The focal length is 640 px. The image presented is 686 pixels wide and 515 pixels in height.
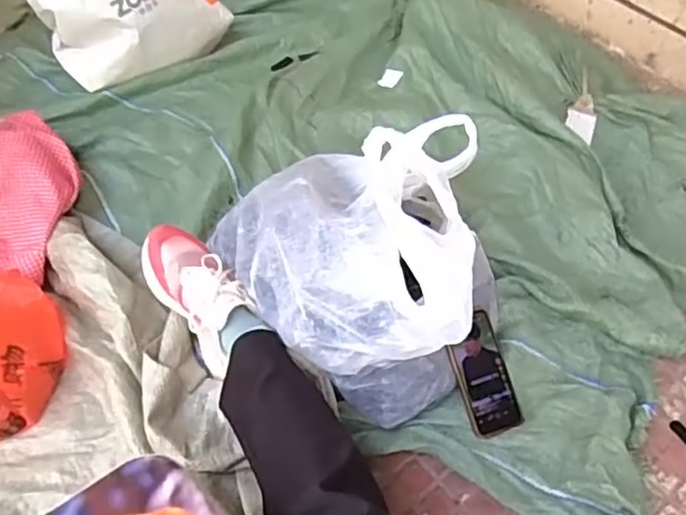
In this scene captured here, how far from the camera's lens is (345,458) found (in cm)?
62.1

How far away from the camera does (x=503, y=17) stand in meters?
1.291

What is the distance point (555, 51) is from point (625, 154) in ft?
0.904

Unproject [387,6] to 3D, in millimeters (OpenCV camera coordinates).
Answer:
(105, -583, 1476)

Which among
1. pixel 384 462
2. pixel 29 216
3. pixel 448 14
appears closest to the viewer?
pixel 384 462

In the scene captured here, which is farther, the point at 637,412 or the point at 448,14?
the point at 448,14

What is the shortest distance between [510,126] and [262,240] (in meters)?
0.531

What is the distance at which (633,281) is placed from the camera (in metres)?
0.971

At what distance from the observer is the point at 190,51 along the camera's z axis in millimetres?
1303

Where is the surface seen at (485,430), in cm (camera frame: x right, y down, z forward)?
(18.9, 23.0, 83.9)

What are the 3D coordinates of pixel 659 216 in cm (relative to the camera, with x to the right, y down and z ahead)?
(55.9, -7.2, 109.8)

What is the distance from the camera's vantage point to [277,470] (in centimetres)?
64.5

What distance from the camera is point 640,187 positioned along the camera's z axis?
1.124 m

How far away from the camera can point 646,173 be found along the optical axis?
3.689ft

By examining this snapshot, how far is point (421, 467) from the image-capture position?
0.818 metres

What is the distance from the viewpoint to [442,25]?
1.318 metres

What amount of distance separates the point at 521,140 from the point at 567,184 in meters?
0.115

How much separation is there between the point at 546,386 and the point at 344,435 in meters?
0.363

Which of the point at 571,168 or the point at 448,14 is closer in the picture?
the point at 571,168

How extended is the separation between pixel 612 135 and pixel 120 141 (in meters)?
0.923

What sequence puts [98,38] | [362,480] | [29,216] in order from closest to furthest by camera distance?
[362,480] < [29,216] < [98,38]

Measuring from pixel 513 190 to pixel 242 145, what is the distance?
1.583 feet
